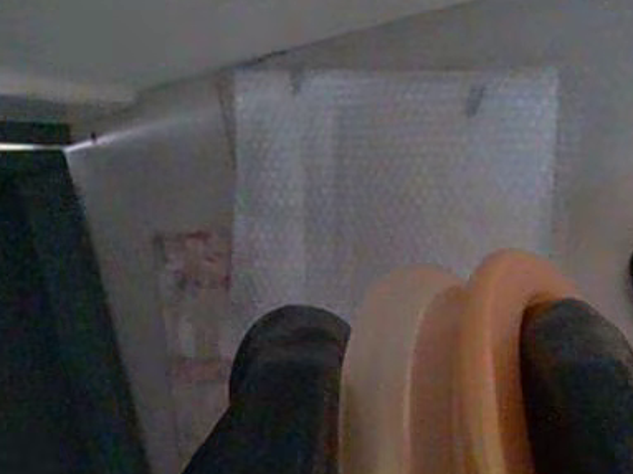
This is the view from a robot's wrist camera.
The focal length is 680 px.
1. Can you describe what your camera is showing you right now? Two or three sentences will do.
I see a dim scene with a pale grey surface and what looks like a sheet of bubble wrap held on it by small grey strips. In front, my two dark fingers are on either side of something peach-coloured with rounded edges. There is a dark area on the left and a patch with faint reddish markings beside the bubble wrap.
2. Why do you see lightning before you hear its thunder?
Light travels far faster than sound, so the flash arrives before the thunder does.
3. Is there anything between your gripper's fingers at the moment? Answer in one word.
Yes
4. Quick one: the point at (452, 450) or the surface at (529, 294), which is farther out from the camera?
The surface at (529, 294)
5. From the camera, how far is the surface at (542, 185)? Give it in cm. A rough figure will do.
~56 cm
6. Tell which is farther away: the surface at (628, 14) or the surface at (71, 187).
The surface at (71, 187)
